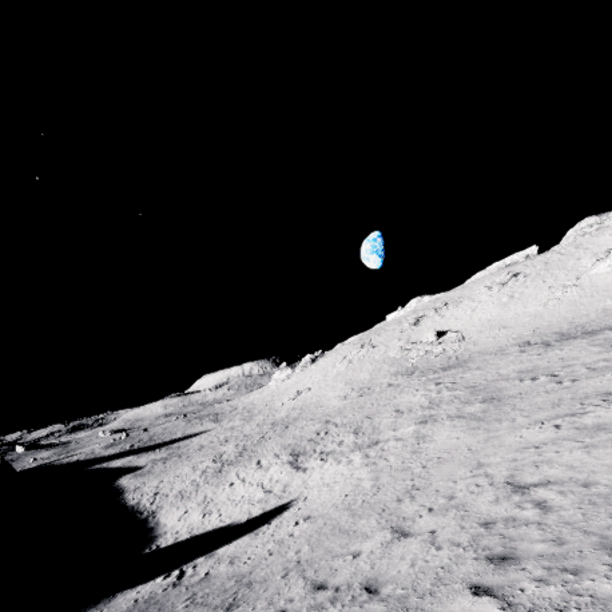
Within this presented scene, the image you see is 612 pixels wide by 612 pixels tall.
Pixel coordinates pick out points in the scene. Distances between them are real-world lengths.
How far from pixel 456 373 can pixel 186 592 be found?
30175 mm

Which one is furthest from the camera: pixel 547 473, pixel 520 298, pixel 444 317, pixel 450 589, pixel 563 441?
pixel 444 317

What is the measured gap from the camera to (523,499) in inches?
392

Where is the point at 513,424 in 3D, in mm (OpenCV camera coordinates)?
(8698, 5140, 18546)

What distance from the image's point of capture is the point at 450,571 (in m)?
7.30

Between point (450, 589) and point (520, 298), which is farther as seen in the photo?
point (520, 298)

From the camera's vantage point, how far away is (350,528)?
13503 mm

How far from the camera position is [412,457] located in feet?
66.7

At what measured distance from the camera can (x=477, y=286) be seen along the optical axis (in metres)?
65.7

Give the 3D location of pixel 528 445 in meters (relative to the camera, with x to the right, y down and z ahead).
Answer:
(7.38, 4.79, 14.66)

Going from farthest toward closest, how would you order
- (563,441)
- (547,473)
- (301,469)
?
(301,469) > (563,441) > (547,473)

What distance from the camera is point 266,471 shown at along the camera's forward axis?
30.5 meters

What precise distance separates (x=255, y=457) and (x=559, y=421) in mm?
25213

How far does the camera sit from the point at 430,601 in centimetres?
637

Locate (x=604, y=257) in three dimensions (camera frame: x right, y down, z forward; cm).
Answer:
(3286, -491, 5165)

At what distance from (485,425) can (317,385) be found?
44376 millimetres

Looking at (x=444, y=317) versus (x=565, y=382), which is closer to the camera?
(x=565, y=382)

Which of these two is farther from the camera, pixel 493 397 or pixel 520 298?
pixel 520 298

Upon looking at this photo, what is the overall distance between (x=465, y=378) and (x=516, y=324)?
1809 cm

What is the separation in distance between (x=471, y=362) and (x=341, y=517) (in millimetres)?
29078

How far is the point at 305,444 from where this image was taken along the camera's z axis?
33.6 meters

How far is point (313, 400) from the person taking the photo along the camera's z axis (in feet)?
186

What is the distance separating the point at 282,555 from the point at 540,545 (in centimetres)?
908
